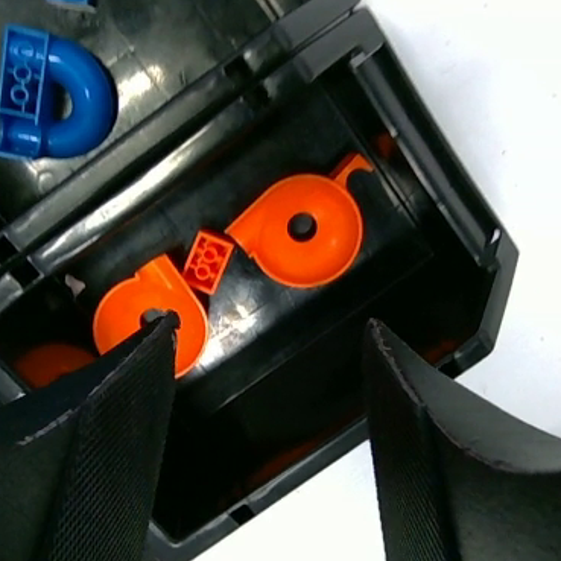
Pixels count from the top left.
Q1. Starting at the orange curved lego at (301, 230) and applying the offset to the small orange lego at (210, 253) twice, on which side of the small orange lego at (210, 253) do you land, right or left?
A1. Left

Q2. If a finger tracing straight across the picture must touch the small orange lego at (210, 253) before the orange curved lego at (301, 230), does it start from the right or left?
A2. Left

